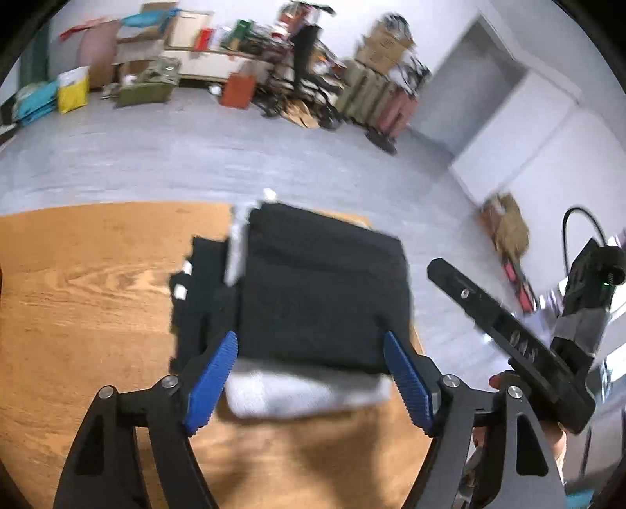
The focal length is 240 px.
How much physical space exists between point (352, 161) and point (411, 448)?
179.8 centimetres

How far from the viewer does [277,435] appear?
201 millimetres

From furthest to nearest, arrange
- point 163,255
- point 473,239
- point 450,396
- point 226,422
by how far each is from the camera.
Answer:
point 473,239 → point 163,255 → point 226,422 → point 450,396

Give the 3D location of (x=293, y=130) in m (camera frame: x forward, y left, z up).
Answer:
(1.594, 0.125, 1.012)

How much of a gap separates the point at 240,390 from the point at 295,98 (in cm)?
213.7

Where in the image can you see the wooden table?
(78, 282)

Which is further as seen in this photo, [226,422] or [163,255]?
[163,255]

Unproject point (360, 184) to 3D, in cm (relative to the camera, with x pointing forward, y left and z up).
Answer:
(154.7, -34.3, 55.7)

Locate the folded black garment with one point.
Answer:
(321, 286)

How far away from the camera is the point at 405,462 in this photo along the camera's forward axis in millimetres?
226

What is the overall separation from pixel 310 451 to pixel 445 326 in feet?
4.184

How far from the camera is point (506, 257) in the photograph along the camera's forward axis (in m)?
2.300

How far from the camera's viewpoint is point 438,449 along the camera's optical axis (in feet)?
0.143

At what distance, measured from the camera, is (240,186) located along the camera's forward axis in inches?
41.93

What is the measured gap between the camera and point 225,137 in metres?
1.228

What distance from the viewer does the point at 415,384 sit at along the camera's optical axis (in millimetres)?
77

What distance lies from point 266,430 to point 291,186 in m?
1.170

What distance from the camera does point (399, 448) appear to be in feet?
0.775

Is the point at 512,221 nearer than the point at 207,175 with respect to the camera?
No
